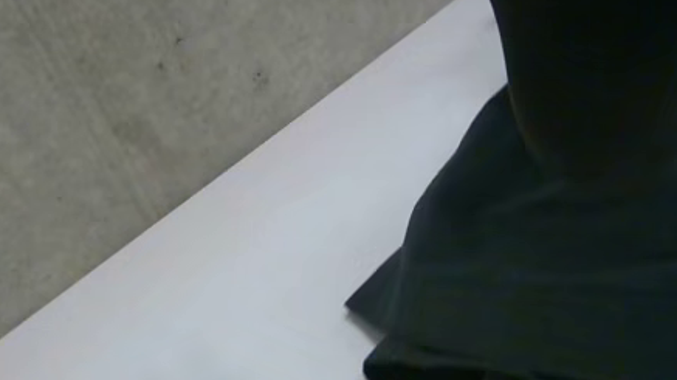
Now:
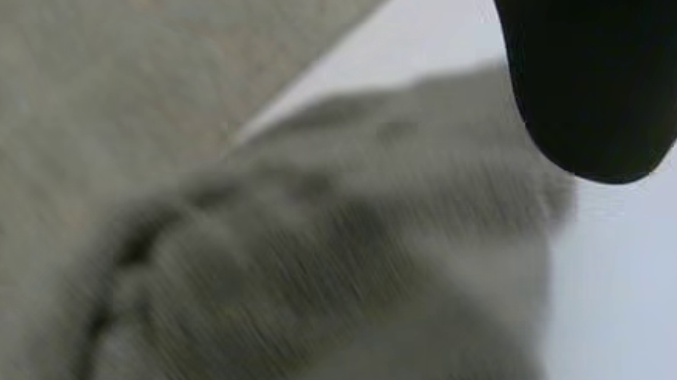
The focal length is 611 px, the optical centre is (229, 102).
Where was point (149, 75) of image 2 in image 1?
out of view
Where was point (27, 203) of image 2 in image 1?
out of view
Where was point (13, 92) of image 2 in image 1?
out of view
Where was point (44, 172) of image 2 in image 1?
out of view
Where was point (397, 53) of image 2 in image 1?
out of view
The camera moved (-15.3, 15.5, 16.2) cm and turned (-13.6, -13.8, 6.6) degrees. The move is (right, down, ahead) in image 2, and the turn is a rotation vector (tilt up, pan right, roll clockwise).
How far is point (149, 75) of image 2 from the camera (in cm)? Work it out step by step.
Match in image 1: out of view, so can't triangulate
Estimated depth: about 49.5 cm
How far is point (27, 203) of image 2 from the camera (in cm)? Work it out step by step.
Match in image 1: out of view, so can't triangulate
Estimated depth: about 48.3 cm
